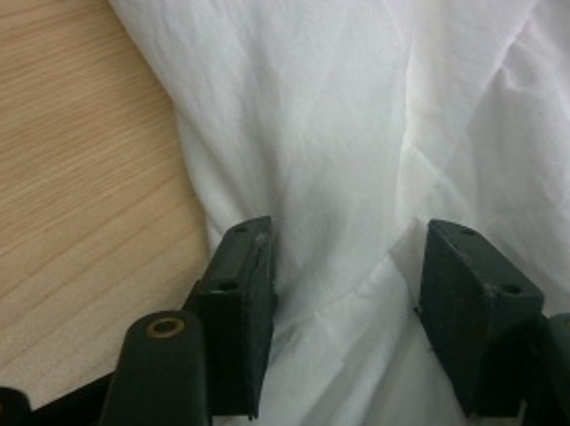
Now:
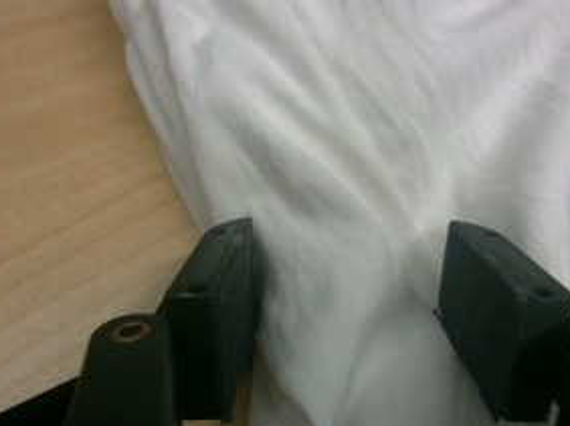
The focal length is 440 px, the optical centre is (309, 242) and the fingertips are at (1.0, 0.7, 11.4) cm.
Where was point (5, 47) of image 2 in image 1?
[23, 44]
